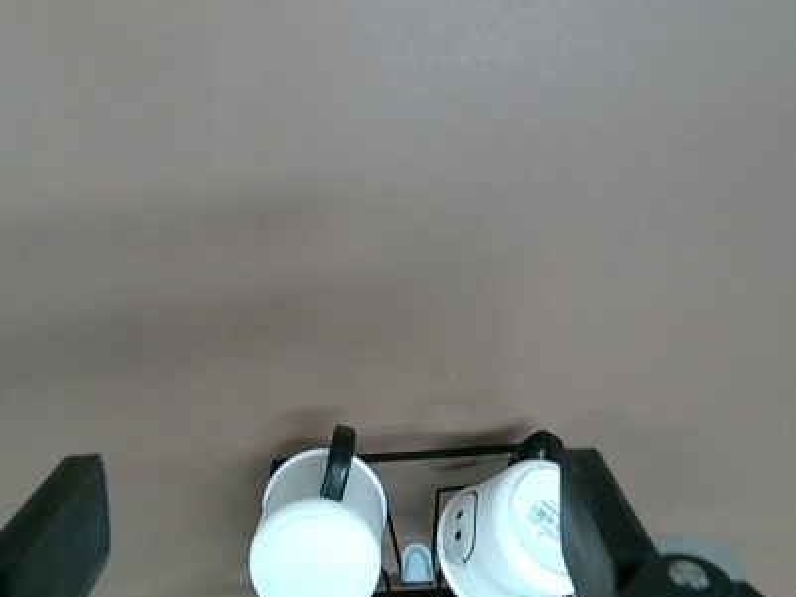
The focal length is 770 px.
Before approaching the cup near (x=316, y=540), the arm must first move 3.2cm to the left and 21.0cm down.
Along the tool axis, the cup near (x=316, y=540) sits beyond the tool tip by 31.4cm.
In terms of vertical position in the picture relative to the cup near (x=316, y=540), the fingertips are further up.
